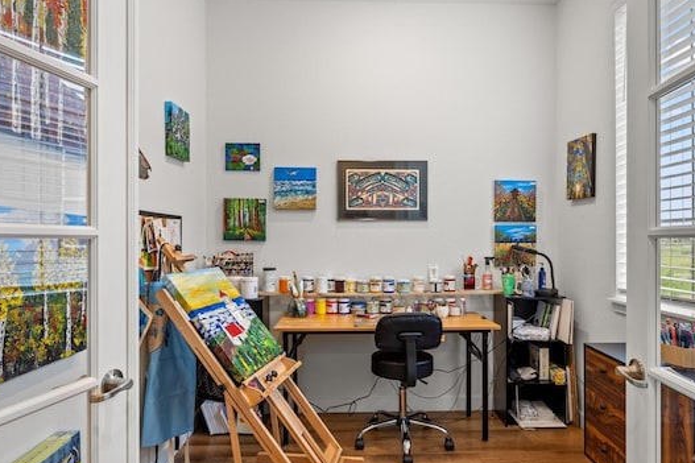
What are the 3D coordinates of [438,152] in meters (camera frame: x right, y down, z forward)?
(0.72, -0.63, 3.34)

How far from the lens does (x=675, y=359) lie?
97 cm

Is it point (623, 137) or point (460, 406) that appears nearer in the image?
point (623, 137)

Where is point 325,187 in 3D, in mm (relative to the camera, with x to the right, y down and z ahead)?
(-172, -342, 3350)

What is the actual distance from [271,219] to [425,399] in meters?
1.85

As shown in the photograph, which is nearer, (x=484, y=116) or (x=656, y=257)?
(x=656, y=257)

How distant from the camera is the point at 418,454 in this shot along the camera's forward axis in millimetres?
2604

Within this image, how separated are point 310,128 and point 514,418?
265 cm

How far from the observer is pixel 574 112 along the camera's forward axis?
3.08m

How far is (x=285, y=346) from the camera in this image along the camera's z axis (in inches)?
114

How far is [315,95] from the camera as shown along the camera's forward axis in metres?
3.35

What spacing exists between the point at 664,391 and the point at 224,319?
1.79 metres

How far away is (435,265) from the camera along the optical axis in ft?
10.9

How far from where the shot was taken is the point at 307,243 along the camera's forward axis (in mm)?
3349

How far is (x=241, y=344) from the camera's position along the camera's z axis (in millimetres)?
2106

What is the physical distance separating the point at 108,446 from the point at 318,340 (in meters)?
2.31

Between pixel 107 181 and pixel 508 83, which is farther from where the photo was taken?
pixel 508 83

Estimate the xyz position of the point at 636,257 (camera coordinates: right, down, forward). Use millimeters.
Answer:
(756, 69, 1085)

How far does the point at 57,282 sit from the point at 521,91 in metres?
3.36

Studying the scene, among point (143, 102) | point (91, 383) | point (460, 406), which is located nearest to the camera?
point (91, 383)

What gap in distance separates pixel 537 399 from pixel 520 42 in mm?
2779

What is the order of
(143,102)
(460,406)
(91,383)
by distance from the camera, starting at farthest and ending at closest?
(460,406)
(143,102)
(91,383)

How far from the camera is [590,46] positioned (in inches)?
114
